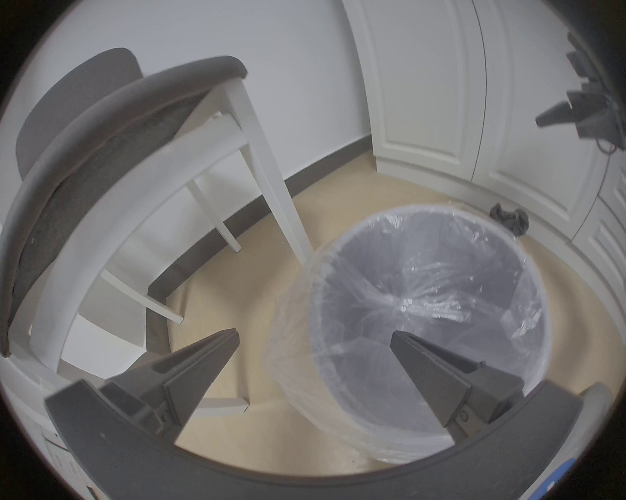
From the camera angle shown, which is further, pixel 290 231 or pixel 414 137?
pixel 414 137

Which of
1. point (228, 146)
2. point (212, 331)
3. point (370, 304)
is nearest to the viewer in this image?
point (228, 146)

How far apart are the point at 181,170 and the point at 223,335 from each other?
134mm

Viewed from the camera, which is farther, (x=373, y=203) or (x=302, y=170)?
(x=302, y=170)

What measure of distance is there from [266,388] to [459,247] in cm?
42.1

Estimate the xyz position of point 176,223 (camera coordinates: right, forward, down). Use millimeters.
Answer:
(-474, 483, -97)

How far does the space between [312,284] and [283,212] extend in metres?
0.120

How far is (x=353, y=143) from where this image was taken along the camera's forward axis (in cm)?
81.8

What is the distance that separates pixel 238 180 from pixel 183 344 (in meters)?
0.590

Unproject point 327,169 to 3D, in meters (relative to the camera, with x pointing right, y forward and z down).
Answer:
(0.070, 0.797, -0.412)

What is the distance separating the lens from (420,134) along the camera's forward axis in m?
0.432

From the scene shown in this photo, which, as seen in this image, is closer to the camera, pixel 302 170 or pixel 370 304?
pixel 370 304

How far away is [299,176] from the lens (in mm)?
724

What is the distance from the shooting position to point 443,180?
0.482 m

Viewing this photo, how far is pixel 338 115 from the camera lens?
2.208ft

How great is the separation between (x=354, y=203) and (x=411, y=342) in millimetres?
591

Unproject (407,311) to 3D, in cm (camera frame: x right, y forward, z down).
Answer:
(12.6, 20.1, 8.1)

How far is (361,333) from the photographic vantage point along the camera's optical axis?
0.592 feet

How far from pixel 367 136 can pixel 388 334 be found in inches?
41.29

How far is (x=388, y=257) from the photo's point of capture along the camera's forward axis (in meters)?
0.208

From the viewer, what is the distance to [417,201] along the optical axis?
1.729 feet

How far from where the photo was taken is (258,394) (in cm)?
28.3

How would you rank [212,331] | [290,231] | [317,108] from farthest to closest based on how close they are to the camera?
[317,108] → [212,331] → [290,231]
